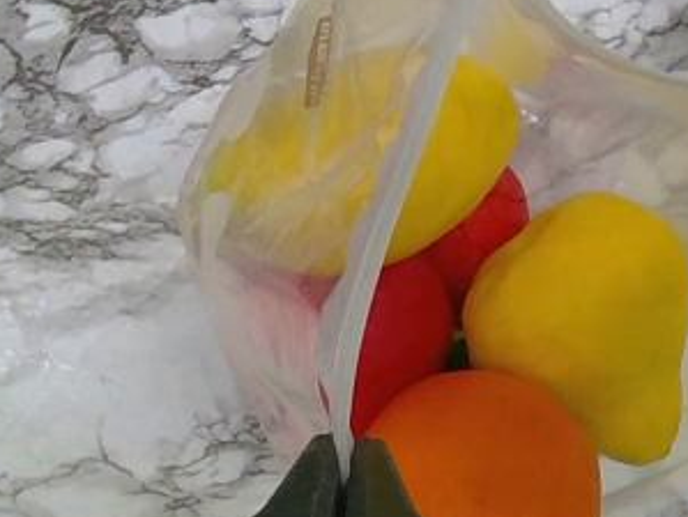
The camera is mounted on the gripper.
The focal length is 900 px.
1. Guess how far point column 546, row 368 is from the lens.
A: 0.171 meters
B: 0.264 meters
C: 0.632 meters
D: 0.408 meters
B
2. Guess how far point column 201, row 398 is from the lens.
A: 0.116 meters
B: 0.376 meters
C: 0.209 meters
D: 0.064 meters
B
3. Guess how far point column 136, row 460 is from the lens.
A: 0.240 meters
B: 0.375 meters
B
